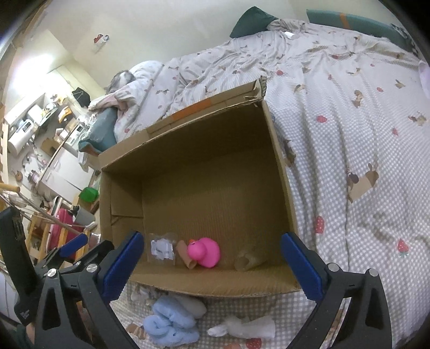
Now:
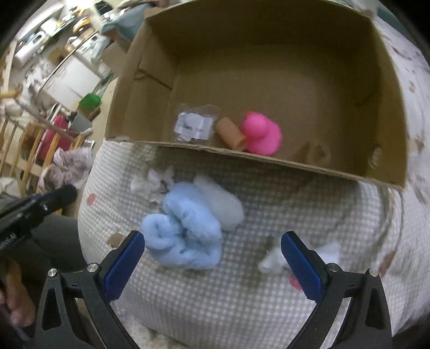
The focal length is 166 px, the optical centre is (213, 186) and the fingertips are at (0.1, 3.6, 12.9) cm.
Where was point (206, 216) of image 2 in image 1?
[184, 313]
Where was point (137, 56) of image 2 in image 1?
[107, 206]
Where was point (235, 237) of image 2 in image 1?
[203, 322]
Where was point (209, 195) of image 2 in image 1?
[181, 301]
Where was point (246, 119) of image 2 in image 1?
[189, 248]
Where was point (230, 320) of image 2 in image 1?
out of view
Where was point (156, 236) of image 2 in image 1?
[155, 328]
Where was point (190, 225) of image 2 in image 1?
[175, 320]
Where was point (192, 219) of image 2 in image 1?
[175, 316]
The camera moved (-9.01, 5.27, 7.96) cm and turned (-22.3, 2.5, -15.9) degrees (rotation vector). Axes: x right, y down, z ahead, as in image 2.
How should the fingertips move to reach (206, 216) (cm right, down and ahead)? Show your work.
In image 1: (184, 313)
Lens distortion: too large to triangulate
Depth by eye ≈ 12.4 cm
Right of the camera = (x - centre x) · depth / focal length = (206 - 213) · 12.4 / 166 = -0.5 cm
Down from the camera = (y - centre y) · depth / focal length = (216 - 186) · 12.4 / 166 = 2.2 cm
From the fingertips = (right, down, depth) - fingertips = (-0.5, 2.2, 12.4) - (0.1, 3.6, 12.9) = (-0.6, -1.4, -0.5) cm
Would closing now pinch that exact spot? maybe
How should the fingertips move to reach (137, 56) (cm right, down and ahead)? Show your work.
In image 1: (107, 206)
Lens distortion: too large to triangulate
Depth by eye ≈ 14.4 cm
Right of the camera ≈ -9.7 cm
Down from the camera ≈ -16.5 cm
From the fingertips = (right, down, depth) - fingertips = (-9.7, -16.5, 14.4) - (0.1, 3.6, 12.9) = (-9.8, -20.1, 1.5) cm
Would closing now pinch that exact spot? no
